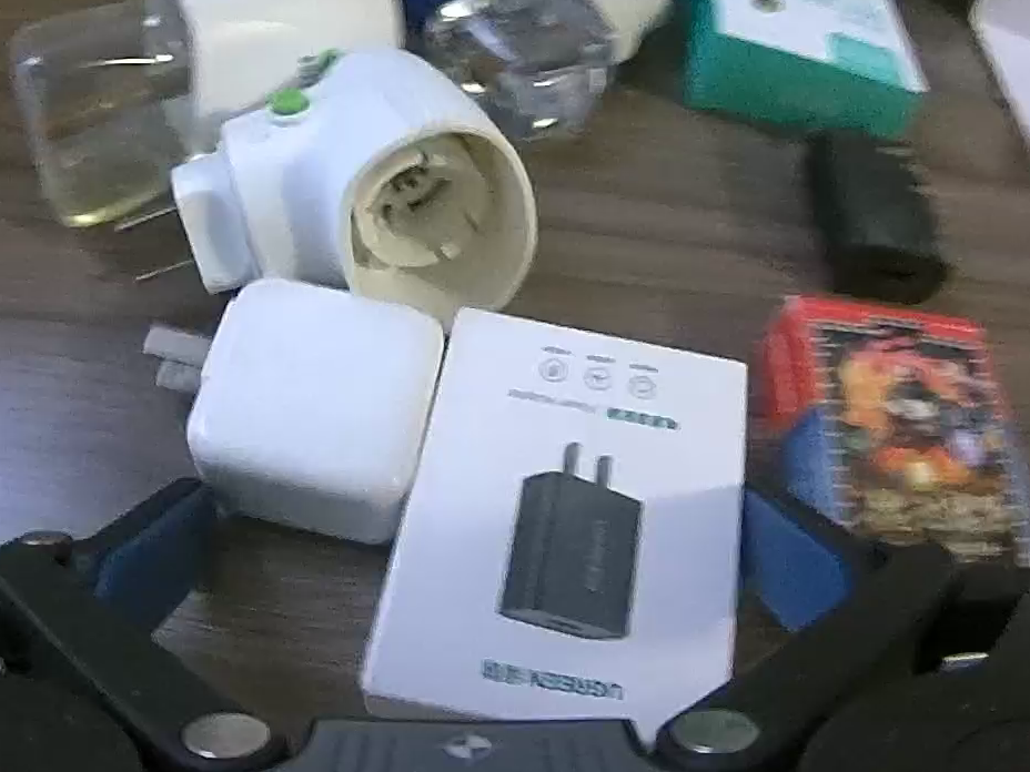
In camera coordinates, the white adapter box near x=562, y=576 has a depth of twelve centimetres.
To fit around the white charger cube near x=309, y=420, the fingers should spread four centimetres.
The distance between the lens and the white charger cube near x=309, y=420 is fourteen centimetres.
